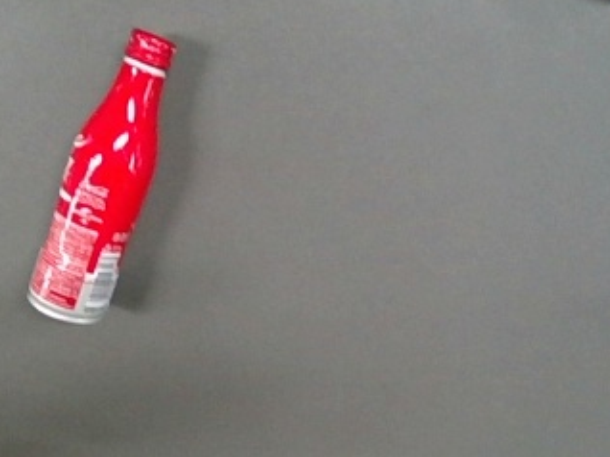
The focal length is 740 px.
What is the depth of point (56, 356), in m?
0.530
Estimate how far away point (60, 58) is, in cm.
47.3
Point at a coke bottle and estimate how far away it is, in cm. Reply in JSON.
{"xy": [106, 177], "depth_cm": 44.8}
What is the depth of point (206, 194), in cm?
49.7
